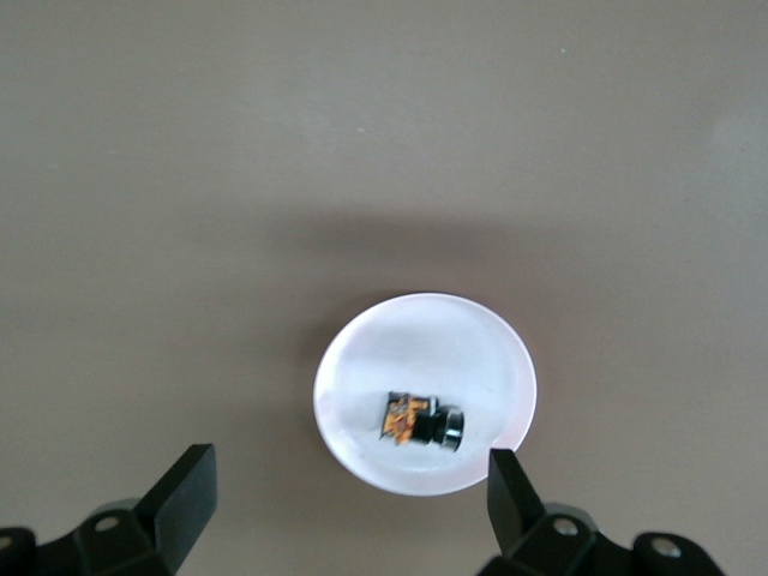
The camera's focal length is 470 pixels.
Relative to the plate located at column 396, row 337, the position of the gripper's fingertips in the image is lower.
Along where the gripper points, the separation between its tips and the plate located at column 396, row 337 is 23.1 centimeters.
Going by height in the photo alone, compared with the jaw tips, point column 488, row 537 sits lower.
